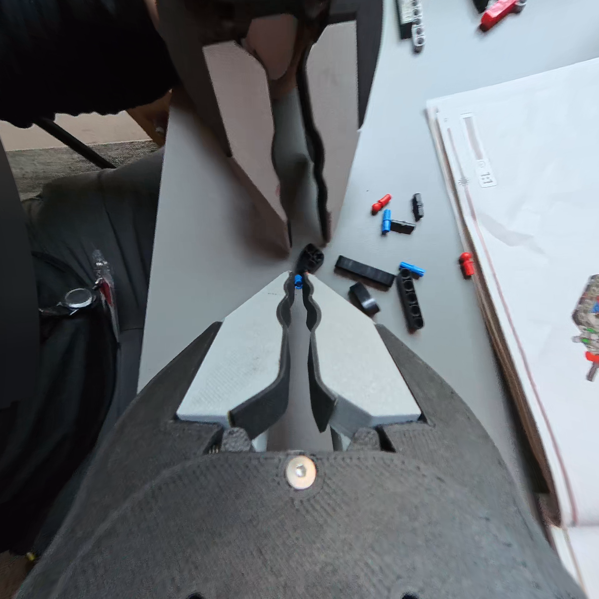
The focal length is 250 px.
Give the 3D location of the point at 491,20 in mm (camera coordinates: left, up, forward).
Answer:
(-131, 191, 172)

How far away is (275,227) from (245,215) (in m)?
0.043

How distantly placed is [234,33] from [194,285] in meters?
0.138

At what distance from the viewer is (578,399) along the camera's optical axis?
13.4 centimetres

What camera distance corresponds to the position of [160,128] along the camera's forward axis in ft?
2.746

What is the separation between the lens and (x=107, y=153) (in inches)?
41.33

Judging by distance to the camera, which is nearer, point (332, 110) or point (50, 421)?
point (332, 110)

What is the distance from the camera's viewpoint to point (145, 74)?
0.208 metres

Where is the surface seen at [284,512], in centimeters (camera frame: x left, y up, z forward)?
(0.3, -3.8, 4.4)

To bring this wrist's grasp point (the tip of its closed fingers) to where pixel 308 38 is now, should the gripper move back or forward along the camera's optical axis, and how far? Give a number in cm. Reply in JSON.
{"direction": "back", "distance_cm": 2.6}

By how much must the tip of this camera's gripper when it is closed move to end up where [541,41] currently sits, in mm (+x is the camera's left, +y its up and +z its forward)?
(-166, 163, 19)

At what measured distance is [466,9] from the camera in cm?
18.2

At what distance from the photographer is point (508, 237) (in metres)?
0.155

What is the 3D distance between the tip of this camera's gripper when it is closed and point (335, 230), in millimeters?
40

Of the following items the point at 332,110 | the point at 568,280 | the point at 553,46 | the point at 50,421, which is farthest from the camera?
the point at 50,421

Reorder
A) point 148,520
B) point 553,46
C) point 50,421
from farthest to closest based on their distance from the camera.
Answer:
point 50,421, point 553,46, point 148,520

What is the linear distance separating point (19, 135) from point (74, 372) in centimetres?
156.3

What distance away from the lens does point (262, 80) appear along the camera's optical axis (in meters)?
0.114

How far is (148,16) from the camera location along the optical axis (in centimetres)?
17.3

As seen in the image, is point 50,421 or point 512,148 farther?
point 50,421

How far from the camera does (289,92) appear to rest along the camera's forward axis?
193 millimetres

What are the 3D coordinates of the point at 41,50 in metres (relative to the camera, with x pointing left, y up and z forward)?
(0.196, 0.190, 0.192)

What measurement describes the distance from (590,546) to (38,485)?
42.6 cm

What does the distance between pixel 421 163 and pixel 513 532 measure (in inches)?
7.56

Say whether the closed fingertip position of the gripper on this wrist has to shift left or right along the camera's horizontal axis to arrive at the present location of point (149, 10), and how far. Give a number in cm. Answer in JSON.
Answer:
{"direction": "left", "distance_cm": 9.8}

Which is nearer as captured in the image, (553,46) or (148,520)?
(148,520)

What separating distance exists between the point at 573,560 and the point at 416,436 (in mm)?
171
